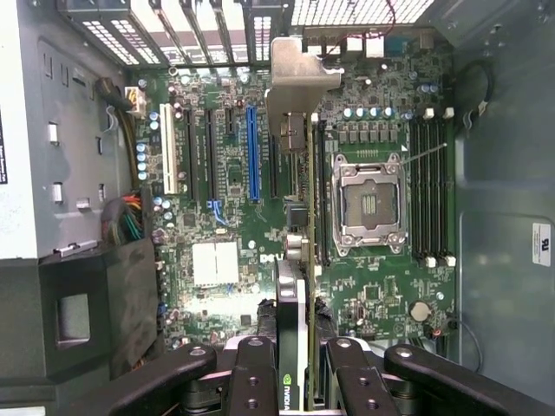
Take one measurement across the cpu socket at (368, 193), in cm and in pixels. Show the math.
Physical size ≈ 8.4 cm
Endpoints: (367, 163), (370, 245)
Size in pixels = √((370 − 367)² + (245 − 163)²) = 82 px
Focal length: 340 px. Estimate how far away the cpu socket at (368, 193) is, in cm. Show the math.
Depth = focal length × physical size ÷ size in pixels = 340 × 8.4 ÷ 82 = 34.8 cm
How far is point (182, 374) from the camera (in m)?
0.089
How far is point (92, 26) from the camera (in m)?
0.248
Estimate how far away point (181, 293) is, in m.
0.350
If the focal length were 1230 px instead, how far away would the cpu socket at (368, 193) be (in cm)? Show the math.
Depth = focal length × physical size ÷ size in pixels = 1230 × 8.4 ÷ 82 = 126.0 cm
